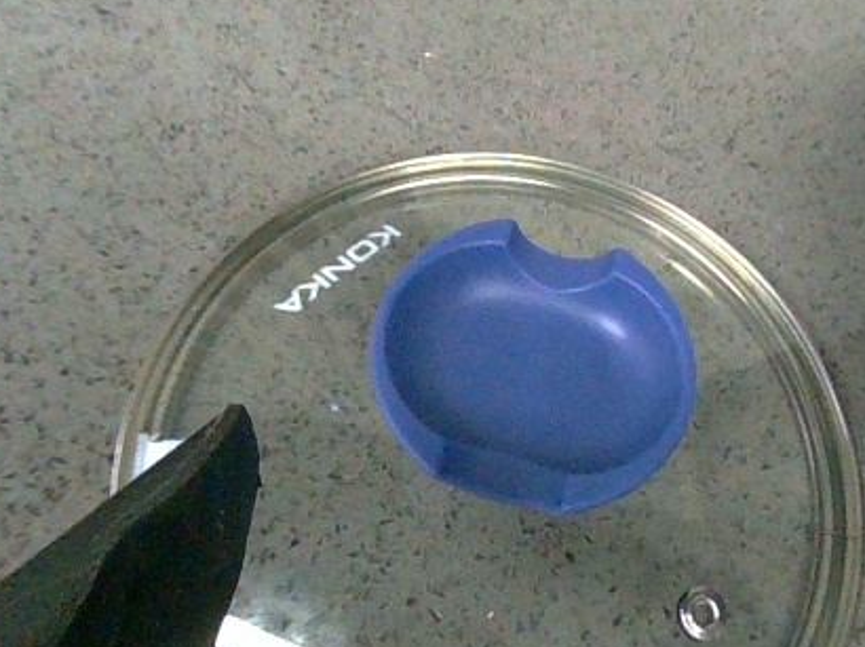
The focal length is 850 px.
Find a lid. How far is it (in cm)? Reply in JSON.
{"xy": [414, 618], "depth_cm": 17.4}
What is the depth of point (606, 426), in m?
0.154
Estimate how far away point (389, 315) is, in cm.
15.6
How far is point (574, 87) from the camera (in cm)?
27.1
